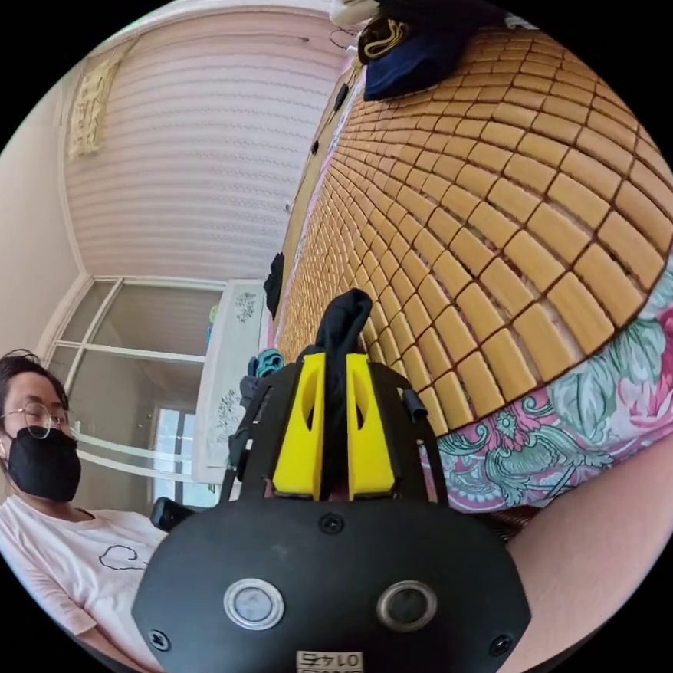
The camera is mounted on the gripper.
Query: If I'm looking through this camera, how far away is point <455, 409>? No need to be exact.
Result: In this image, the depth of point <455, 409> is roughly 119 millimetres.
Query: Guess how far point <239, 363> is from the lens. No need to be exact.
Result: Point <239, 363> sits 1428 millimetres from the camera.
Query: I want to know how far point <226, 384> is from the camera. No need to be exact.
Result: Relative to the camera, point <226, 384> sits at a depth of 1312 millimetres.
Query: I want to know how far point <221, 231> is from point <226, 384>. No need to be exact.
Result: Taking depth into account, point <221, 231> and point <226, 384> are 1295 millimetres apart.
